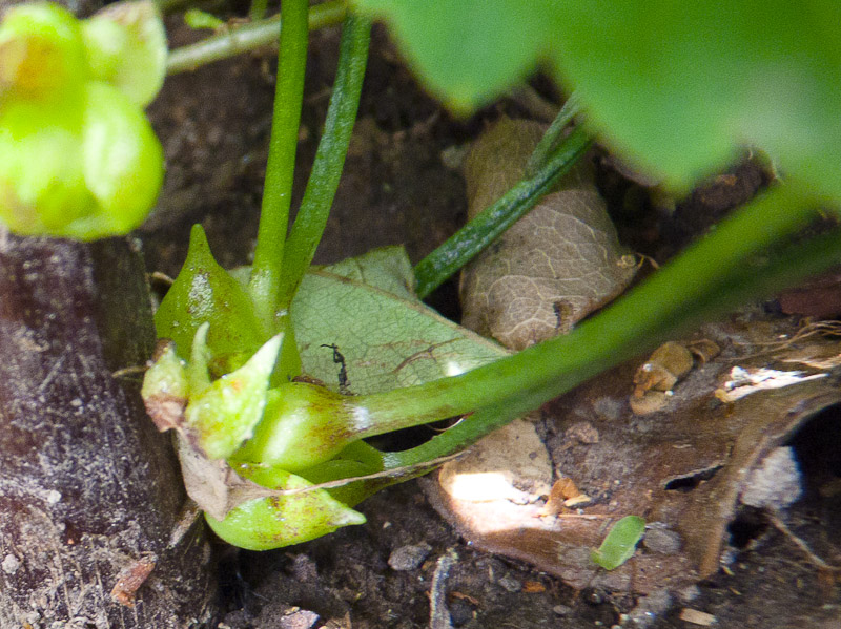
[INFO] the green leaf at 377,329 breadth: 16 mm.
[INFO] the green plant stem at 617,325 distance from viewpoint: 79 mm.
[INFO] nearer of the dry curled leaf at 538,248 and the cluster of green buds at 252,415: The cluster of green buds.
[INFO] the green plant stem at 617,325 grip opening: 4 mm.
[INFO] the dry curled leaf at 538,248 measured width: 18 mm.
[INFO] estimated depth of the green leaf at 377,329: 107 mm.
